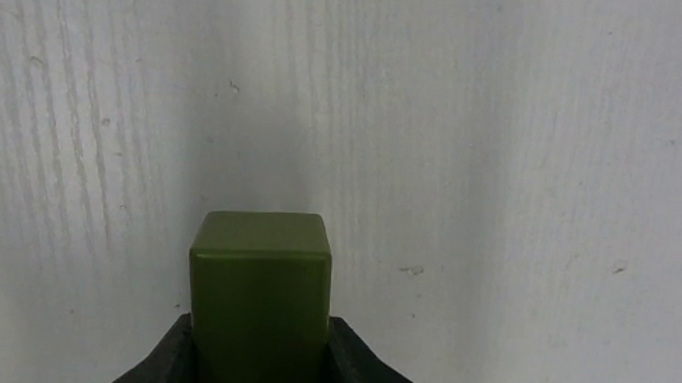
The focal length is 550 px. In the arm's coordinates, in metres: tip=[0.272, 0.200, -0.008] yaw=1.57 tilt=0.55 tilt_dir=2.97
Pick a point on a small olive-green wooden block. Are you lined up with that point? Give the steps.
Small olive-green wooden block: pixel (260, 295)
Going straight down, the gripper lands at: (264, 313)
Offset right in the picture ≈ -0.003 m
Offset up in the picture ≈ 0.019 m
Picture right, in the arm's axes = (cos(yaw), sin(yaw)) = (cos(1.57), sin(1.57)) = (0.001, 1.000)
Picture up, in the arm's axes = (-sin(yaw), cos(yaw)) = (-1.000, 0.001)
Move = offset right · picture right + offset up · picture up = -0.003 · (0.001, 1.000) + 0.019 · (-1.000, 0.001) = (-0.019, -0.003) m
Goal = tip + move = (0.272, 0.200) + (-0.019, -0.003) = (0.253, 0.197) m
Distance to move = √((-0.019)² + (-0.003)²) = 0.019 m
Lined up (within 0.02 m)? 0.019 < 0.02, so yes
